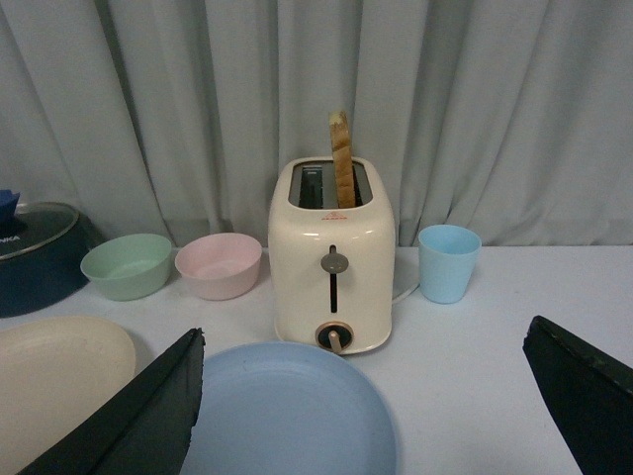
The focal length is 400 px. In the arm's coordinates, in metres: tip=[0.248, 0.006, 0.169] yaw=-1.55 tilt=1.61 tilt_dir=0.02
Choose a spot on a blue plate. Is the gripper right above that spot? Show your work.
Blue plate: at (292, 410)
Going straight down, the gripper lands: below the image
Error right in the image ≈ -0.039 m
Error up in the image ≈ 0.177 m
Image right, in the arm's axes = (cos(yaw), sin(yaw)) = (cos(-1.55), sin(-1.55)) = (0.021, -1.000)
Image up, in the arm's axes = (-sin(yaw), cos(yaw)) = (1.000, 0.021)
Move = error right * image right + error up * image up = -0.039 * (0.021, -1.000) + 0.177 * (1.000, 0.021) = (0.176, 0.043) m
Target = tip + move = (0.248, 0.006) + (0.176, 0.043) = (0.424, 0.049) m
Length of the move = sqrt(0.176^2 + 0.043^2) = 0.181 m
Lined up (within 0.02 m)? 0.181 >= 0.02, so no
